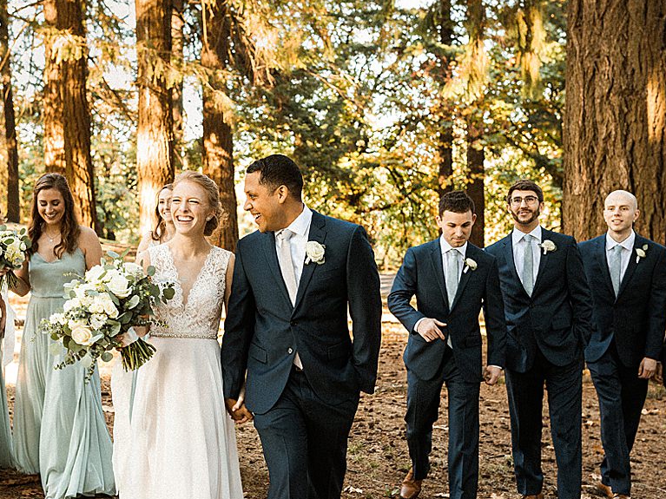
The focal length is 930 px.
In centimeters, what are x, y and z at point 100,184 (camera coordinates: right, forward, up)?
(-765, 3018, 215)

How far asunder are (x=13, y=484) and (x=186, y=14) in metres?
14.9

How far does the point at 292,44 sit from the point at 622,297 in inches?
365

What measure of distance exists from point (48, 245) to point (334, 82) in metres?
13.3

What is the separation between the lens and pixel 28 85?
69.9ft

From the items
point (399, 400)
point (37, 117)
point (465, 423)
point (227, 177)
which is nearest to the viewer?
point (465, 423)

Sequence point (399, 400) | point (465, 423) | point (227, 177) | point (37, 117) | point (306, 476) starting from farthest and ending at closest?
point (37, 117), point (227, 177), point (399, 400), point (465, 423), point (306, 476)

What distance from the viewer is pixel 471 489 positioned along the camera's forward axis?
5746 millimetres

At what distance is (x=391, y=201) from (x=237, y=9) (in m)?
12.6

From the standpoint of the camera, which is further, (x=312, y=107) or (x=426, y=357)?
(x=312, y=107)

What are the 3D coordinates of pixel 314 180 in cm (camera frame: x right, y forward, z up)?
(-48, 2406, 179)

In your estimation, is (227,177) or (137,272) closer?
(137,272)

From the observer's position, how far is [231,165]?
1767cm

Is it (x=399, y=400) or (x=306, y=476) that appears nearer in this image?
(x=306, y=476)

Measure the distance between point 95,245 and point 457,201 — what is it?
246cm

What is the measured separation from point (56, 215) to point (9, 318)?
0.90 m

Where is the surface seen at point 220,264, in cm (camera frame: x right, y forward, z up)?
(-58, 472, -8)

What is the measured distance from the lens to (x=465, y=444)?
18.8 feet

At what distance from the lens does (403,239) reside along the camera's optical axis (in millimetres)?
26336

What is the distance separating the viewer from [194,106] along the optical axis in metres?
25.2

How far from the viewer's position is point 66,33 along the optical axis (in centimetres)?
1336

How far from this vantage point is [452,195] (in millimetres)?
6017

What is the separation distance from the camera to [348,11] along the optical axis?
83.2ft
